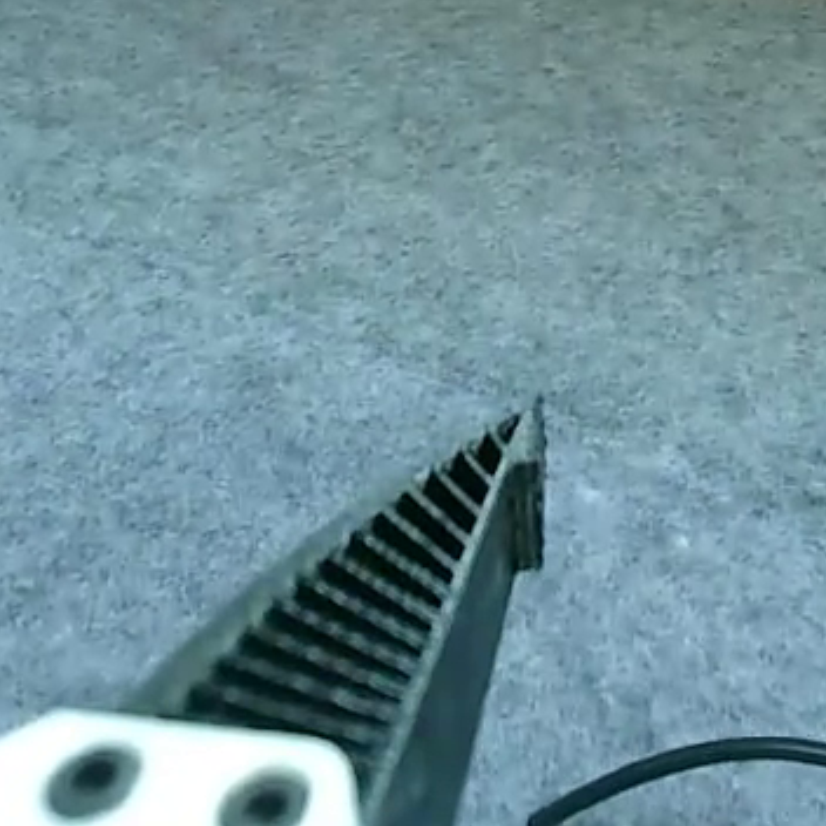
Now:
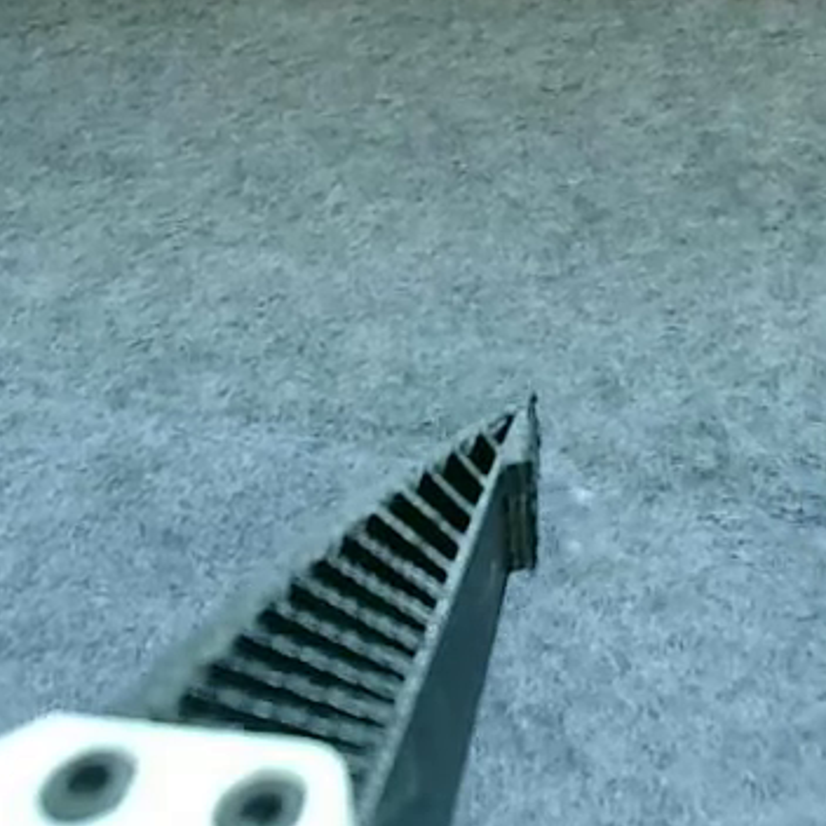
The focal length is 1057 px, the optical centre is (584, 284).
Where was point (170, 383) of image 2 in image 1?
[309, 301]
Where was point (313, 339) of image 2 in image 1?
[452, 287]
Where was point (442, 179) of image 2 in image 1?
[595, 158]
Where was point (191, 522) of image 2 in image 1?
[314, 437]
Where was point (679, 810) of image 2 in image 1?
[749, 821]
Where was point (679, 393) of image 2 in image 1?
[801, 416]
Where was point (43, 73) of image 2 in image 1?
out of view
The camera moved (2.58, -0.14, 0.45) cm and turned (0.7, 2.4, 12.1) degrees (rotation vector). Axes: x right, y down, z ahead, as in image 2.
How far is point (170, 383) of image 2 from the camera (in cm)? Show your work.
In image 1: (309, 301)
Lens distortion: small
Corrected for the turn = (309, 301) rotated by (-0.7, -2.4, -12.1) degrees = (273, 377)
Disparity in x = 273 - 170 = 103 px
Pixels from centre = 273 - 584 = -311 px
Depth = (focal length * move right - pixels from centre * move ahead) / disparity = (1057 * 2.58 - (-311) * 0.45) / 103 = (2727.06 - (-139.95)) / 103 = 2867.01 / 103 = 27.8 cm
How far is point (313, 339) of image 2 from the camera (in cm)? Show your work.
In image 1: (452, 287)
Lens distortion: small
Corrected for the turn = (452, 287) rotated by (-0.7, -2.4, -12.1) degrees = (412, 332)
Disparity in x = 412 - 313 = 99 px
Pixels from centre = 412 - 584 = -172 px
Depth = (focal length * move right - pixels from centre * move ahead) / disparity = (1057 * 2.58 - (-172) * 0.45) / 99 = (2727.06 - (-77.4)) / 99 = 2804.46 / 99 = 28.3 cm
